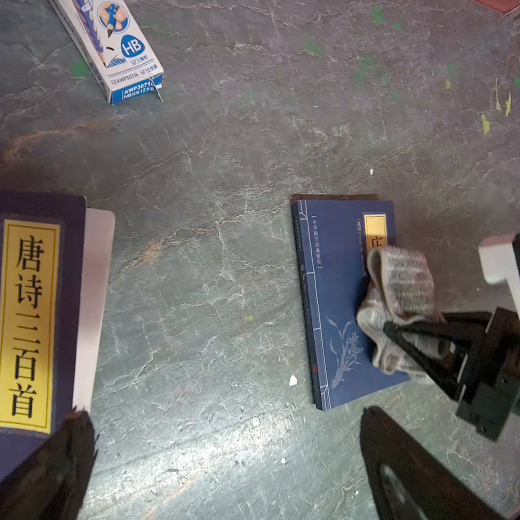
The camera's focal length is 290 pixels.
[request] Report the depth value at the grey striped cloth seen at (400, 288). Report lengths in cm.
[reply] 28.8 centimeters
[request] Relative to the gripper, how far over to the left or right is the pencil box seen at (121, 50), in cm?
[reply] left 8.2 centimeters
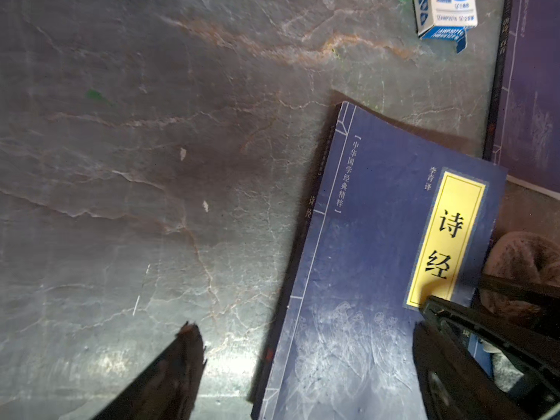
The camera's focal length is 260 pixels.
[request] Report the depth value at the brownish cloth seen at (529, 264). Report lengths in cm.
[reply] 21.8 centimeters
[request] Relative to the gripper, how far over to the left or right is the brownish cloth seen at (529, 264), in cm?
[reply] right 18.9 centimeters
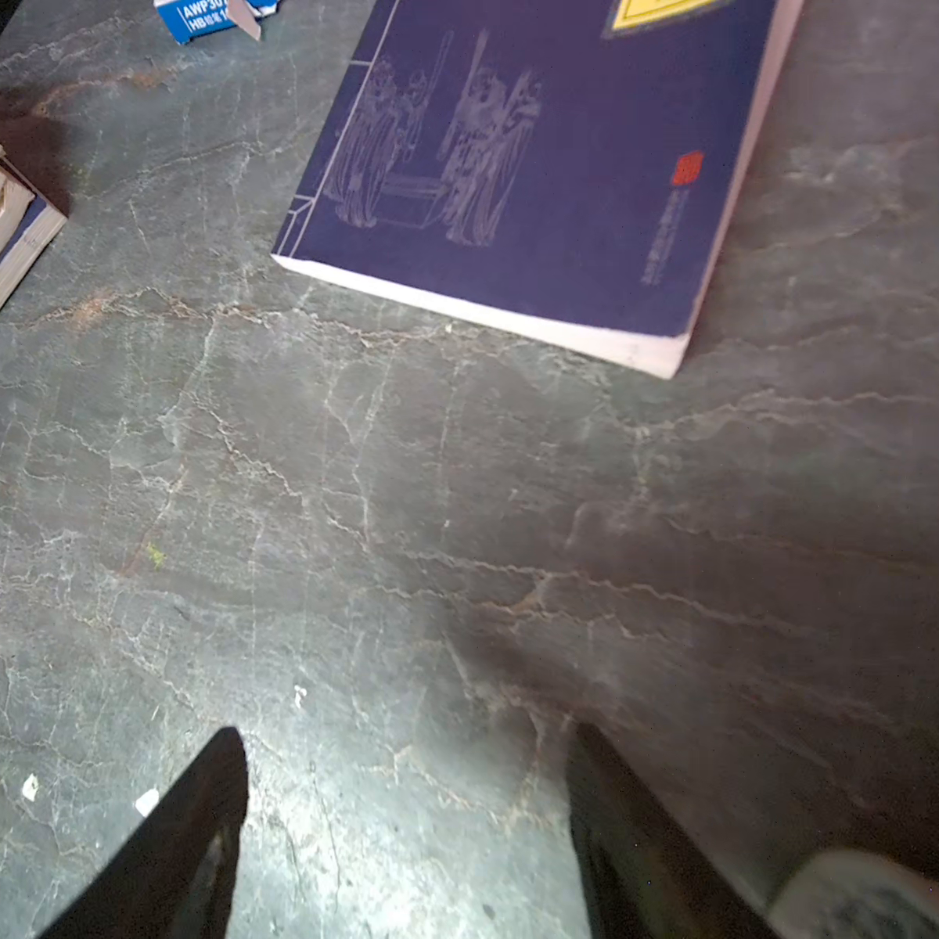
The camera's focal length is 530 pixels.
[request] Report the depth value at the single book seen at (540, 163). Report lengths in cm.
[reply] 14.9 centimeters
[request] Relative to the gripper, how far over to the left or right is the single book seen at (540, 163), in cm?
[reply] right 3.8 centimeters
